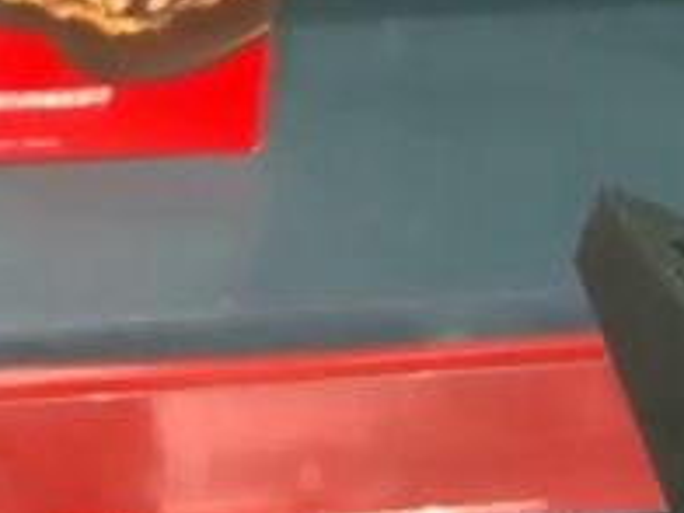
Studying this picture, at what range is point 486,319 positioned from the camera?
0.847 feet

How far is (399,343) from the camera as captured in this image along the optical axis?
254 mm

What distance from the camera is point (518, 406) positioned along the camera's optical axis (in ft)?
0.86

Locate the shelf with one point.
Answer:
[430, 169]

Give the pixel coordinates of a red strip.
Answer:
(82, 465)

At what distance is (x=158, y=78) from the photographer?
0.895ft

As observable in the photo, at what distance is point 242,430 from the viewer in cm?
24.5

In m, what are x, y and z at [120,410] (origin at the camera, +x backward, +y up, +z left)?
(-0.236, -0.032, 0.046)

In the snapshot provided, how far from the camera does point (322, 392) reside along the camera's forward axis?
0.25 m

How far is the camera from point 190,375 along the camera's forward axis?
24.0cm

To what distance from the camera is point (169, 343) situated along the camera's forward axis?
240 millimetres
